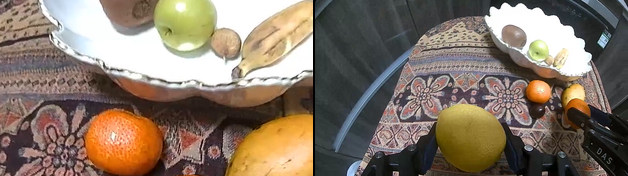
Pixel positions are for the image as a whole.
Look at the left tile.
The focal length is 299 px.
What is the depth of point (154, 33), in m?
0.247
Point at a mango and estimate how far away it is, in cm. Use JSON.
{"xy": [283, 162], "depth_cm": 15.1}
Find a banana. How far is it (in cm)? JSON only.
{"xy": [283, 32], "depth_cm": 19.9}
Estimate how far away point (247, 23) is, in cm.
24.0
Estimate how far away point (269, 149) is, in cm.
15.6
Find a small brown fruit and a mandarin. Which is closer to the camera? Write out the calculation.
Small brown fruit: at (226, 42), depth ≈ 20.8 cm
Mandarin: at (124, 143), depth ≈ 16.2 cm
Compare the depths: 16.2 < 20.8
Answer: mandarin
